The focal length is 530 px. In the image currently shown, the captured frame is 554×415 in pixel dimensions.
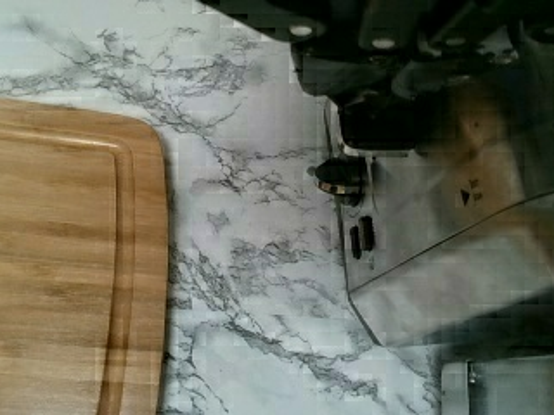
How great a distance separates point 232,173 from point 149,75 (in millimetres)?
80

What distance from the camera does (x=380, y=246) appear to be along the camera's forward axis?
23.3 cm

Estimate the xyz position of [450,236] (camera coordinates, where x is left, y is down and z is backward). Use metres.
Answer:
(-0.058, 0.009, -0.179)

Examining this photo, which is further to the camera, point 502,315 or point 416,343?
point 416,343

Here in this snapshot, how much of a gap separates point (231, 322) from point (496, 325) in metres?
0.13

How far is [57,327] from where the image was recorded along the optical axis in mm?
251

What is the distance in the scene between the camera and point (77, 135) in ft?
0.93

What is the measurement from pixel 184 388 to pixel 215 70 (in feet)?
0.61

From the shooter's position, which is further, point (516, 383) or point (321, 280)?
point (321, 280)

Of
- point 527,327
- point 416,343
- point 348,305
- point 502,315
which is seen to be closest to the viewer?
point 502,315

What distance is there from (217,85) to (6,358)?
0.19m

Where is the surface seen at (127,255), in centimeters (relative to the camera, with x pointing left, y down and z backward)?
(7.6, 2.4, -26.9)

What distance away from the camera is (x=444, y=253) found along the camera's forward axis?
0.603ft

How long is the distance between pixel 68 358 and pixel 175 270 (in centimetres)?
6.9

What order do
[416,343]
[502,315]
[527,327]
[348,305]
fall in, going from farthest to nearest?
[348,305] → [416,343] → [527,327] → [502,315]

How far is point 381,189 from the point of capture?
23.0cm

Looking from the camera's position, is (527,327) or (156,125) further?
(156,125)

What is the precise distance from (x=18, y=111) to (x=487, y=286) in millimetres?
243

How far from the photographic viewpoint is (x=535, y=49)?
155 mm

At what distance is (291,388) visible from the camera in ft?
0.91

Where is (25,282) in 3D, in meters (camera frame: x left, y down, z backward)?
(0.121, 0.036, -0.254)

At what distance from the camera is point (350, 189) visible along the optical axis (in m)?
0.25

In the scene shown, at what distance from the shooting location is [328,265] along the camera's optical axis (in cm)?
30.3
